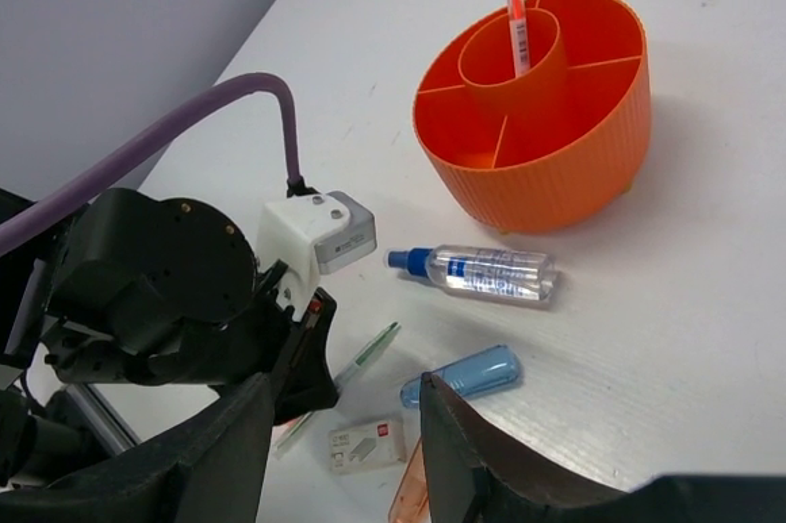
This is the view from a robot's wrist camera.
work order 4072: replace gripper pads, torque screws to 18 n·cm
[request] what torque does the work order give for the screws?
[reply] 18 n·cm
[request] The tub at pixel column 536, row 119 is how far from the camera?
[reply] 13.1 inches
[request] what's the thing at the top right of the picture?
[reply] it's an orange round organizer with dividers inside.
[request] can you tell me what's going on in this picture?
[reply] a black robot arm with a small camera on it reaches over a white table with an orange organizer, a spray bottle and some stationery on it.
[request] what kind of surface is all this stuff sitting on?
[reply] a white tabletop
[request] lateral offset of the tub at pixel column 536, row 119 from the end effector's fingertips.
[reply] right 4.4 inches
